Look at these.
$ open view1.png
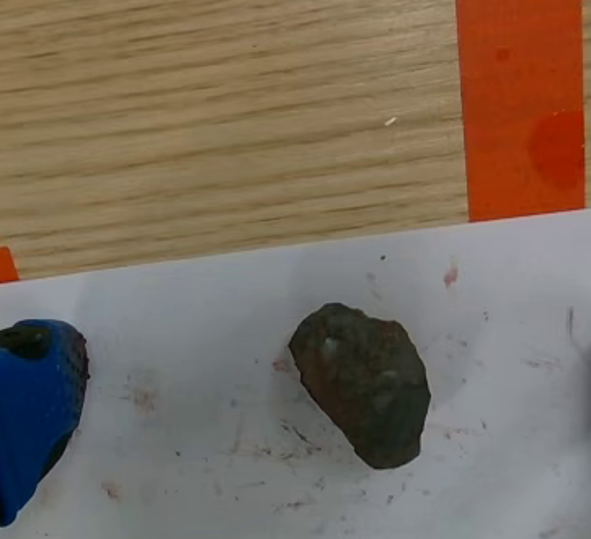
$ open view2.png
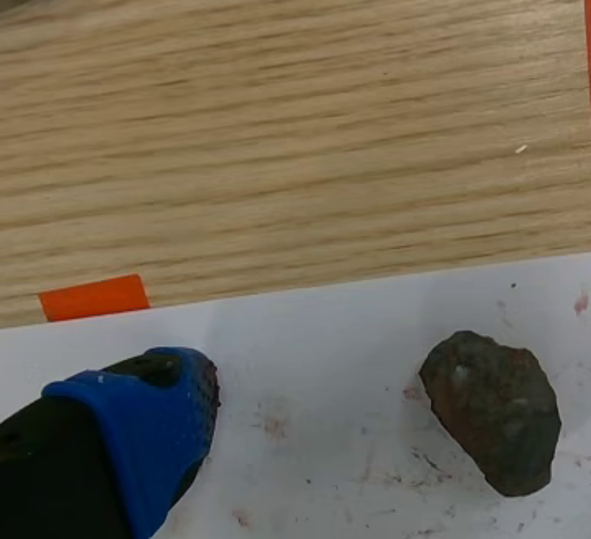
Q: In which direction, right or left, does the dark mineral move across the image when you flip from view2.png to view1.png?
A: Left.
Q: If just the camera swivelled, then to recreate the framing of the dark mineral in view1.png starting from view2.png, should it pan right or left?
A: Right.
